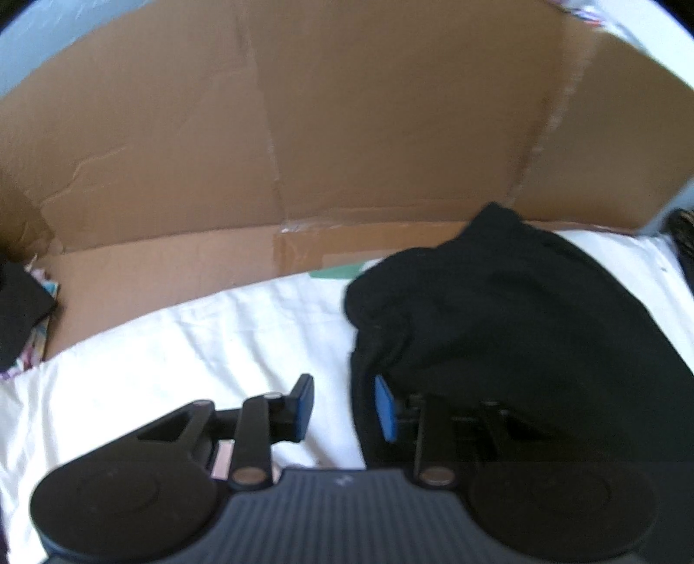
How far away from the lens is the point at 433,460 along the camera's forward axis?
0.207ft

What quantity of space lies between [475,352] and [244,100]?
0.236 metres

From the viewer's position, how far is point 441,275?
20.8 centimetres

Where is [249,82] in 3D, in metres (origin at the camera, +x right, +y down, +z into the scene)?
(-0.068, -0.154, 0.179)

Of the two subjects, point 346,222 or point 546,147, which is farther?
point 346,222

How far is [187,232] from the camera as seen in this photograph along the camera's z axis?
318 millimetres

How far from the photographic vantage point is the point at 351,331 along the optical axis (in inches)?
8.73

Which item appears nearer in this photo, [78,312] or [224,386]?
[224,386]

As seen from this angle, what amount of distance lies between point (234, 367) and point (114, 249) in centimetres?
26.8

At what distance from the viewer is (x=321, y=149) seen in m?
0.231

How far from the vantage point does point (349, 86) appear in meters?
0.182

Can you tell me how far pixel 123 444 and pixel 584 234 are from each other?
35.4 cm

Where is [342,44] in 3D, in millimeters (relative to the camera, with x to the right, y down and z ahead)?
(-2, -163, 155)

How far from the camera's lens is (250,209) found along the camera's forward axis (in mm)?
292

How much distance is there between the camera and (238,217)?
0.300m

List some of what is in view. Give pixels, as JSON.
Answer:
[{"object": "white sheet", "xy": [182, 347]}, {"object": "black garment", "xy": [521, 313]}]

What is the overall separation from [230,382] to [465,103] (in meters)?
0.258
